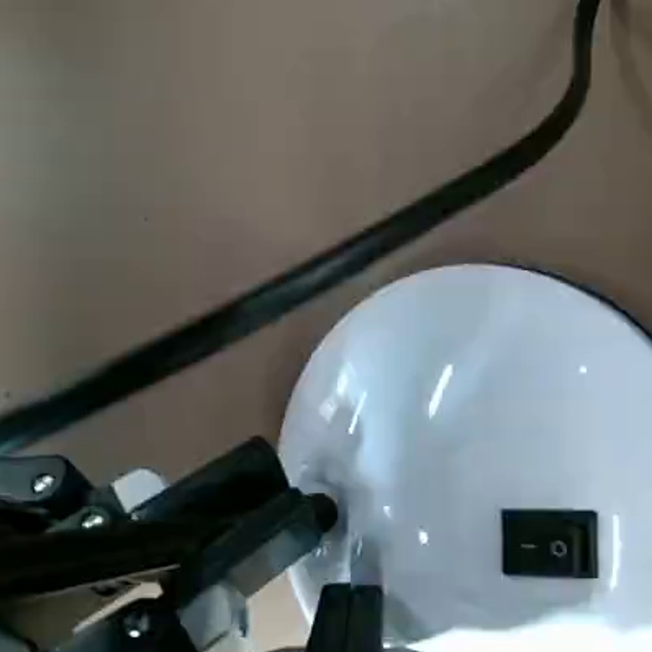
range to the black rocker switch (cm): 16.4
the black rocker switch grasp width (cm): 2.4
